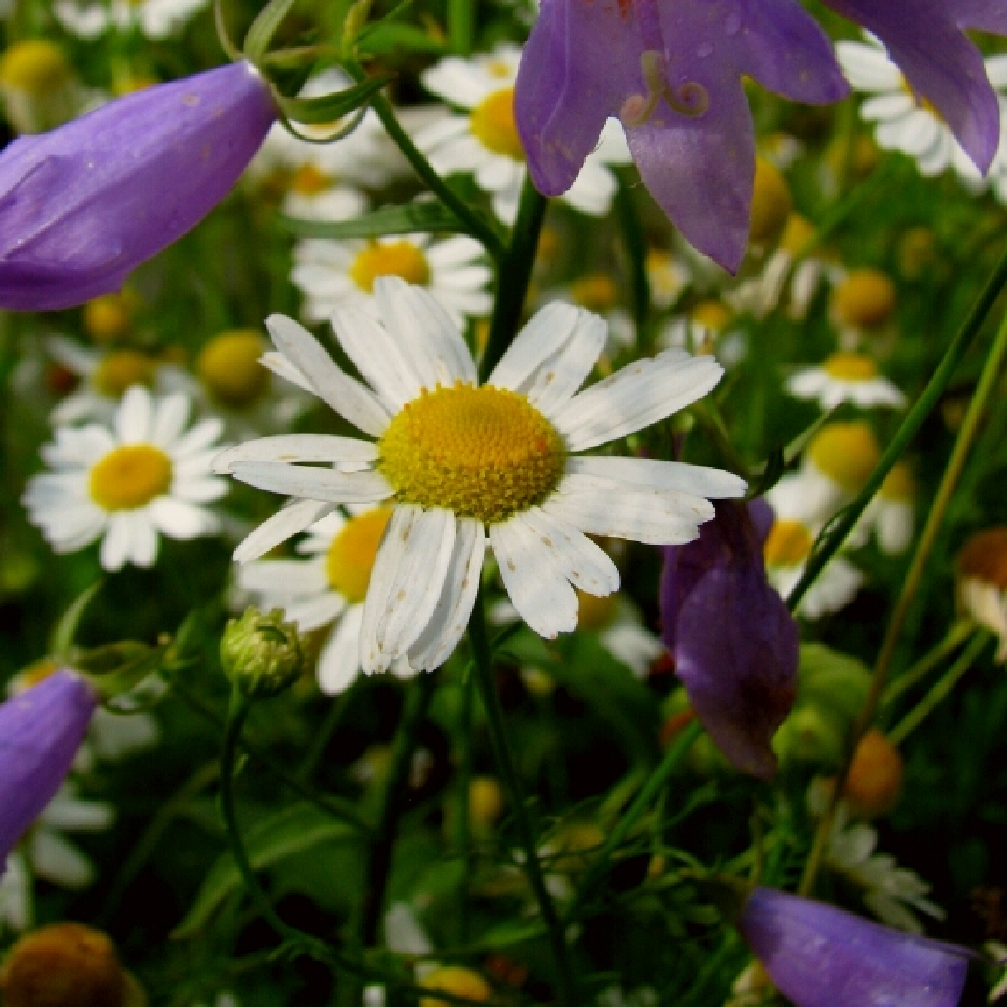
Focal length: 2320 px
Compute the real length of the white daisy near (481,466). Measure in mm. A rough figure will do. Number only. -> 35
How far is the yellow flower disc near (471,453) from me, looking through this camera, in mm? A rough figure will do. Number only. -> 156
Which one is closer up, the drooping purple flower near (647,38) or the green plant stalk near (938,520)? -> drooping purple flower
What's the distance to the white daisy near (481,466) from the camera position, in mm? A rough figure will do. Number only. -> 155
